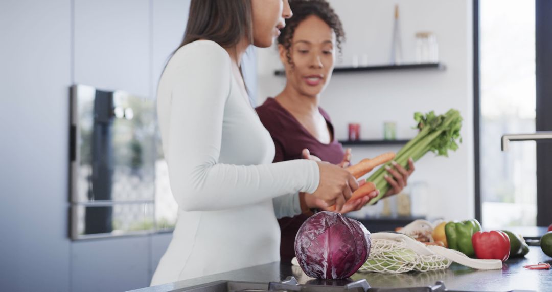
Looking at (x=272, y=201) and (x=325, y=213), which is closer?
(x=325, y=213)

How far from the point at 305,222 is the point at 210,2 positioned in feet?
1.96

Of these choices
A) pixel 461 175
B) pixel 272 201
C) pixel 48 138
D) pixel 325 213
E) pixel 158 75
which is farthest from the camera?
pixel 461 175

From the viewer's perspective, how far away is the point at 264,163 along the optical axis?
141 cm

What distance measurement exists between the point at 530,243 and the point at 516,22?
286cm

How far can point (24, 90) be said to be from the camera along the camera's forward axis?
271 cm

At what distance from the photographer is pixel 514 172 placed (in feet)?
14.6

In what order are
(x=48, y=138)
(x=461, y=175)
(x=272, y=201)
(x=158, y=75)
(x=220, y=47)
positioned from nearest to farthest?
1. (x=220, y=47)
2. (x=272, y=201)
3. (x=48, y=138)
4. (x=158, y=75)
5. (x=461, y=175)

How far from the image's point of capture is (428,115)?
2.01 metres

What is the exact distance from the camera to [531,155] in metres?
4.39

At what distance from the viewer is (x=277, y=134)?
2.11m

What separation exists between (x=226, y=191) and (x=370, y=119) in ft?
11.6

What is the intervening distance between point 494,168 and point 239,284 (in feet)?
12.6

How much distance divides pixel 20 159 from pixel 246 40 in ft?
5.29

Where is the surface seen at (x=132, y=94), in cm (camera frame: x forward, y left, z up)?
(338, 76, 28)

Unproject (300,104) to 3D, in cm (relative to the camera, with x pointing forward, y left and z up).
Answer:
(225, -9, 15)

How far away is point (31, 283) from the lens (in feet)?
8.98

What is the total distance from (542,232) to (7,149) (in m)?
2.19

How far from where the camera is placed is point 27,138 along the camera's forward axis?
273 centimetres

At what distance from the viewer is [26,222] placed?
2.72m

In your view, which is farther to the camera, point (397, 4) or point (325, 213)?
point (397, 4)

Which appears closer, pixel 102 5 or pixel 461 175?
pixel 102 5

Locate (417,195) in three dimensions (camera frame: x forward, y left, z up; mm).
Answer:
(4285, -957, -333)
